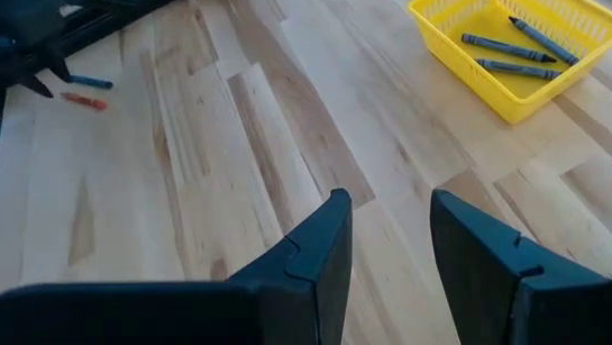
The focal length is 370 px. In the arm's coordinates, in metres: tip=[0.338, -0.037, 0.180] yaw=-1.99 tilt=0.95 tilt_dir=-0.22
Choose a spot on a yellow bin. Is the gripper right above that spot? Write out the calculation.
Yellow bin: pixel (518, 36)
Going straight down, the gripper lands at: (444, 305)
Offset right in the picture ≈ 0.101 m
Offset up in the picture ≈ 0.243 m
Picture right, in the arm's axes = (cos(yaw), sin(yaw)) = (cos(-1.99), sin(-1.99)) = (-0.407, -0.913)
Picture up, in the arm's axes = (-sin(yaw), cos(yaw)) = (0.913, -0.407)
Move = offset right · picture right + offset up · picture up = 0.101 · (-0.407, -0.913) + 0.243 · (0.913, -0.407) = (0.181, -0.191) m
Goal = tip + move = (0.338, -0.037) + (0.181, -0.191) = (0.519, -0.228) m
Distance to move = √(0.181² + (-0.191)²) = 0.263 m
Lined up (within 0.02 m)? 0.263 ≥ 0.02, so no
